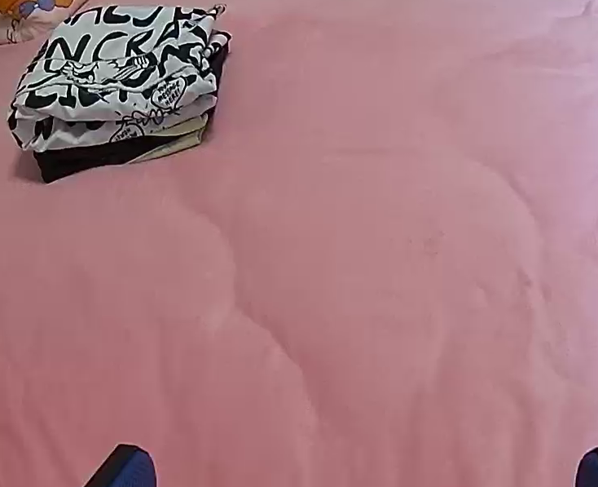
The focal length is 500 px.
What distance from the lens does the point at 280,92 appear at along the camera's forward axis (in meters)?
0.673

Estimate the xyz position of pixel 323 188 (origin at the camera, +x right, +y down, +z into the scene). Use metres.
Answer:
(0.026, -0.060, 0.547)

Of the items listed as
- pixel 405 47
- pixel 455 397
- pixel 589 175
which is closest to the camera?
pixel 455 397

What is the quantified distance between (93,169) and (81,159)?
29 millimetres

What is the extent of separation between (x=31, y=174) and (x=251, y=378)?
1.479 feet

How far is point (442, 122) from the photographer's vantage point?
0.612 meters

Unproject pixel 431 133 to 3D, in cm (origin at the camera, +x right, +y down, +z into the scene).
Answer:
(16.2, -14.0, 59.9)

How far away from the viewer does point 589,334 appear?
1.334ft

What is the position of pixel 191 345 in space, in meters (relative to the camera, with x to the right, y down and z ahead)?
(-0.098, 0.090, 0.439)

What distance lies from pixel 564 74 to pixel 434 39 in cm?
21.8

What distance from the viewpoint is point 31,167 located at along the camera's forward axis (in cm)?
63.4

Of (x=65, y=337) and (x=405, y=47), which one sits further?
(x=405, y=47)

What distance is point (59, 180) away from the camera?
0.606 meters

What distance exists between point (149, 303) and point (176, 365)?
75mm

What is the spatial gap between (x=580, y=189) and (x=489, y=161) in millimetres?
116

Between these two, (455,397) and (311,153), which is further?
(311,153)

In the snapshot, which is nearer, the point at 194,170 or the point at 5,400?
the point at 5,400

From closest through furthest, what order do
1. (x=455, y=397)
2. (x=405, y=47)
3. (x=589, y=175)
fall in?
(x=455, y=397) < (x=589, y=175) < (x=405, y=47)

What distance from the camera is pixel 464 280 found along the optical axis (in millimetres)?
458

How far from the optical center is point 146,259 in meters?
0.506

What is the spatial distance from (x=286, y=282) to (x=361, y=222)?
4.08 inches

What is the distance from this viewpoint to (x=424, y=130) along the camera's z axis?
60.5 cm

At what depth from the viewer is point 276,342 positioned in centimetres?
43.3
